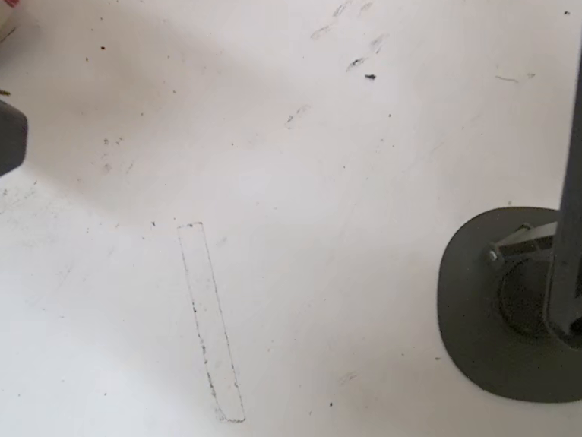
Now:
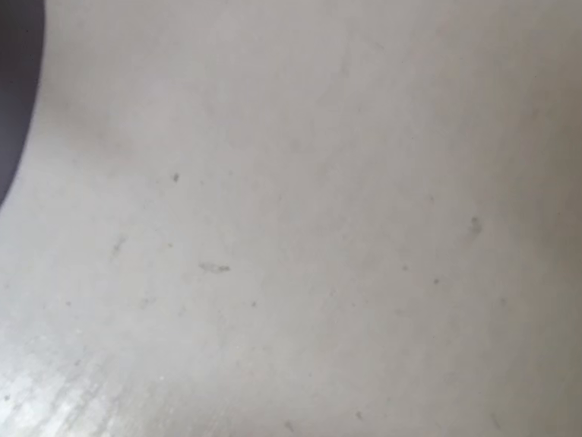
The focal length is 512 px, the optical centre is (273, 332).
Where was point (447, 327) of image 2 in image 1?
out of view
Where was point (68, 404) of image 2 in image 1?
out of view
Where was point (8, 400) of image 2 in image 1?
out of view
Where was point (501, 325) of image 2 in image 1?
out of view
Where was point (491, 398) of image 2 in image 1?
out of view
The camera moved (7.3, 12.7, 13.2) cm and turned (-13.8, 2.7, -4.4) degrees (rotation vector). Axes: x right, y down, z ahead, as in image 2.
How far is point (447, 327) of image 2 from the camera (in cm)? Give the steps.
Same point in image 1: out of view, so can't triangulate
Depth ≈ 9.4 cm
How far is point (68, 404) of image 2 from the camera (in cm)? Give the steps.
Same point in image 1: out of view, so can't triangulate
Depth ≈ 9.3 cm
